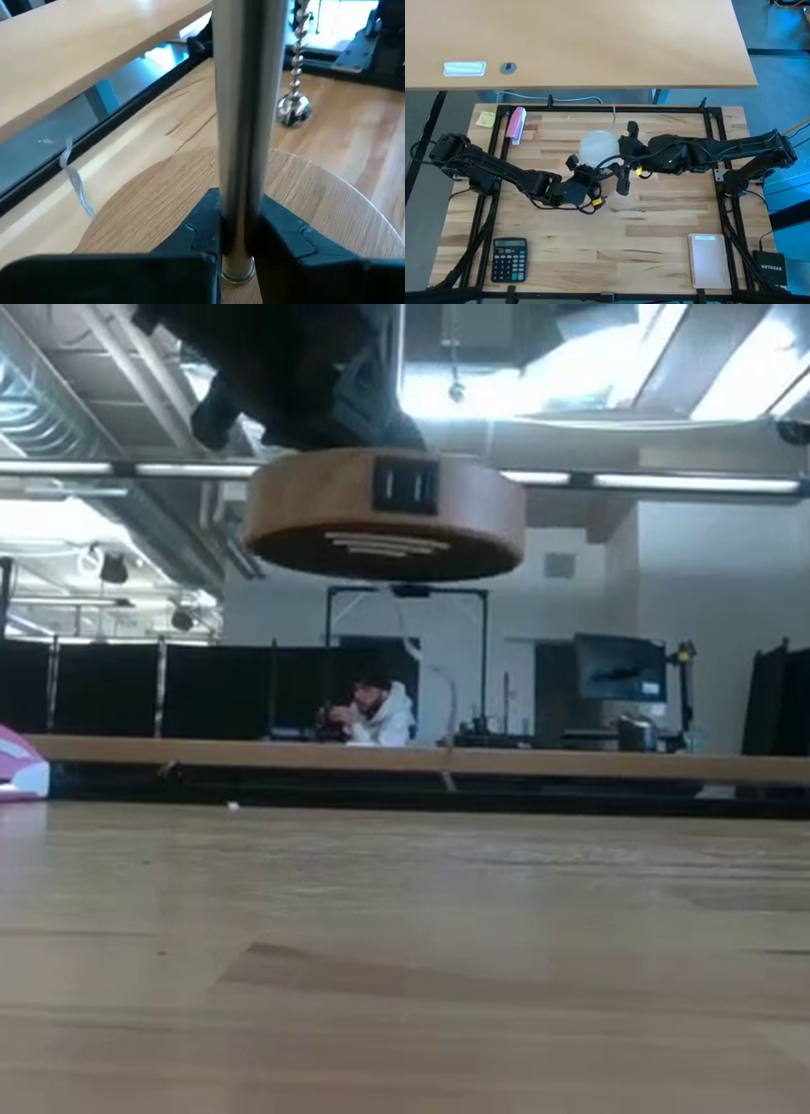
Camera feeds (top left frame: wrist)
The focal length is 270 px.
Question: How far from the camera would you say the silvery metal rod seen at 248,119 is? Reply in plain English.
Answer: 59 mm, roughly.

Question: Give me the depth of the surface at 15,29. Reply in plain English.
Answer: The surface at 15,29 sits about 972 mm away.

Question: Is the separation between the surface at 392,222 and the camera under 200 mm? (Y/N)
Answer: N.

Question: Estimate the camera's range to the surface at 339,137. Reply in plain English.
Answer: Close to 415 mm.

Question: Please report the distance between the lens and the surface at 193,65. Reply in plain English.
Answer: Depth: 667 mm.

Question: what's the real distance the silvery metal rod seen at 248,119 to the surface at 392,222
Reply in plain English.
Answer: Around 327 mm.

